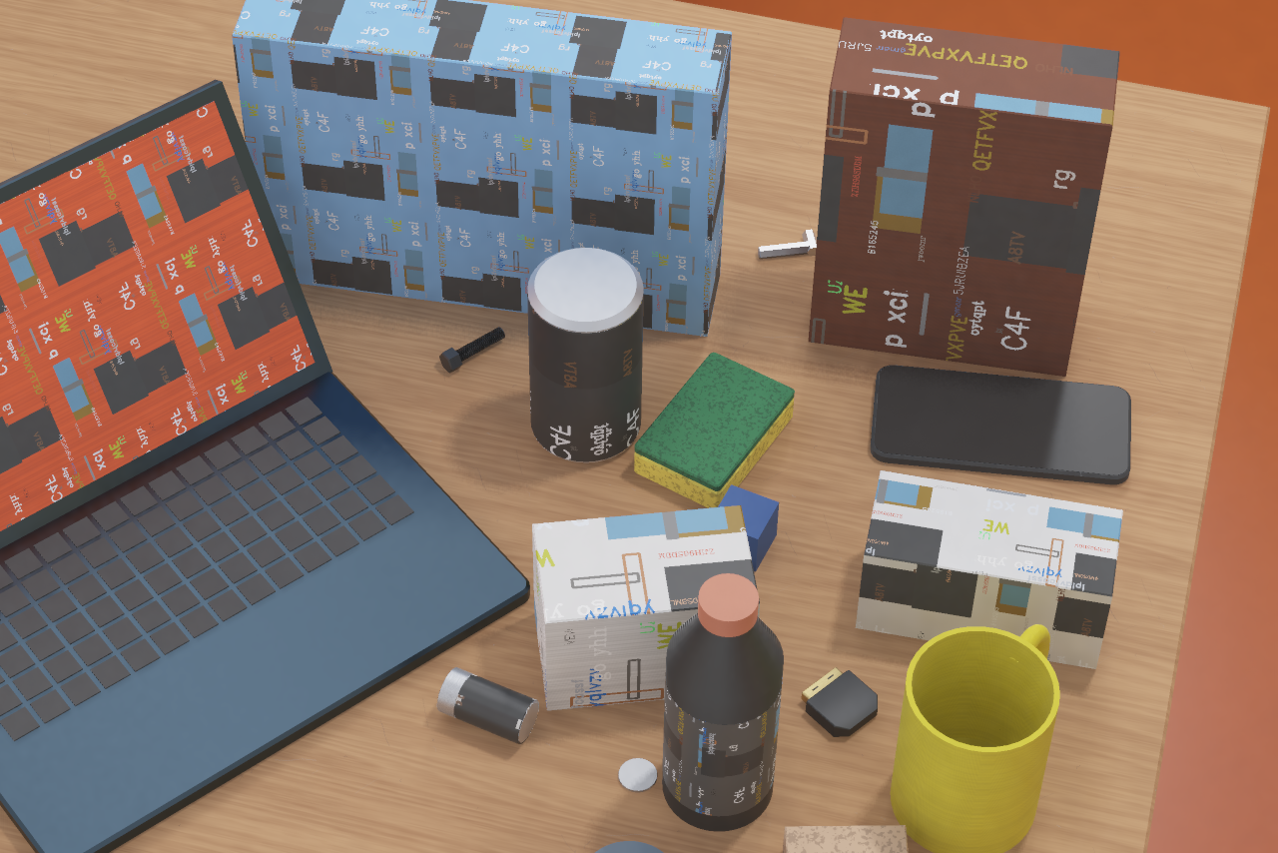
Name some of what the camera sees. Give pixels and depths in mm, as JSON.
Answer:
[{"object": "coin", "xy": [637, 775], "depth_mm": 1545}, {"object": "laptop", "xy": [191, 492], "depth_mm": 1658}]

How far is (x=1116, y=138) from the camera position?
188.0 cm

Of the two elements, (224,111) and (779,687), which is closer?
(779,687)

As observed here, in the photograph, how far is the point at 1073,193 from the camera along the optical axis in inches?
63.99

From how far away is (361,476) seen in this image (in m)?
1.666

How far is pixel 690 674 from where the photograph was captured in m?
1.438

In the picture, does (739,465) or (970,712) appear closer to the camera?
(970,712)

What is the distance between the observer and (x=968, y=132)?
1.604 metres

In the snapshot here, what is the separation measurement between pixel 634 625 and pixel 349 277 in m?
0.363

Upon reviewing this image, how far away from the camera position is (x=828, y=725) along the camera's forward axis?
5.126 ft

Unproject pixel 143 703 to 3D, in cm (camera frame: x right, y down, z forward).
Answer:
(-27.1, 15.1, 156.0)

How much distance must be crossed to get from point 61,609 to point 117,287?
0.187m

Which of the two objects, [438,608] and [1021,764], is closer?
[1021,764]

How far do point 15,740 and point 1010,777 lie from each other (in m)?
0.534

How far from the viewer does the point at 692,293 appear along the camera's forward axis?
5.679 ft

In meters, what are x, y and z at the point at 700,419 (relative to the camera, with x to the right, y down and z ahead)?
(0.036, -0.004, 1.682)

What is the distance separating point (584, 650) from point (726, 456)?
0.182 metres

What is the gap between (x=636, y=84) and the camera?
1.611 m
